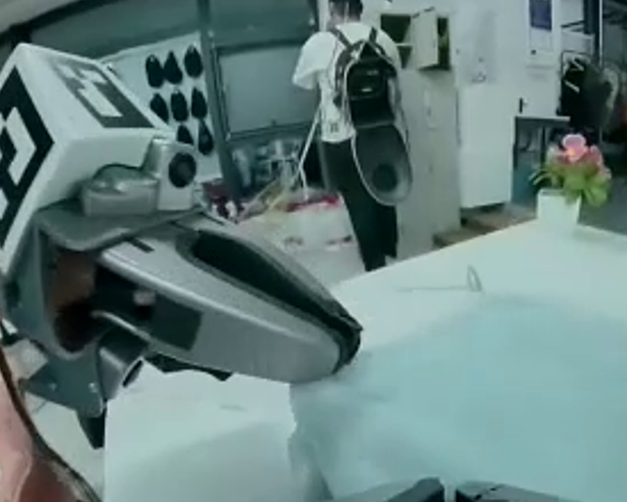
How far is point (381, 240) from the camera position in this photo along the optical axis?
2.065 metres

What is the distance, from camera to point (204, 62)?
9.917 ft

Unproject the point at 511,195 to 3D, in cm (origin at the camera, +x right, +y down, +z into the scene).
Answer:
(174.2, -57.4, 280.2)

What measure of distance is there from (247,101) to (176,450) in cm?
327.4

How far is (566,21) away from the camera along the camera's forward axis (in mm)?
3018

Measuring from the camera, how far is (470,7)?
2.655m

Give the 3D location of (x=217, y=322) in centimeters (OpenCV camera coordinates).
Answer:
(-3.7, 2.6, 13.6)

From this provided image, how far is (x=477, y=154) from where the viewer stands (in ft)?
8.748

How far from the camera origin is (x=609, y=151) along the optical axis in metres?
3.298

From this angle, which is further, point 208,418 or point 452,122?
point 452,122

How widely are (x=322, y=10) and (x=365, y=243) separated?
6.914 ft

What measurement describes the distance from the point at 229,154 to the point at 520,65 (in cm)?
282.1

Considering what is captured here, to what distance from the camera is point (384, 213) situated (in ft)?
6.609

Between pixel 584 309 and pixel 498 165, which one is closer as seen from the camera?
pixel 584 309

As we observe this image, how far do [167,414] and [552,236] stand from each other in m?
0.543

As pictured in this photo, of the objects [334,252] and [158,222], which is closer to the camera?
[158,222]

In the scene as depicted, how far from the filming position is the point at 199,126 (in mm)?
3141
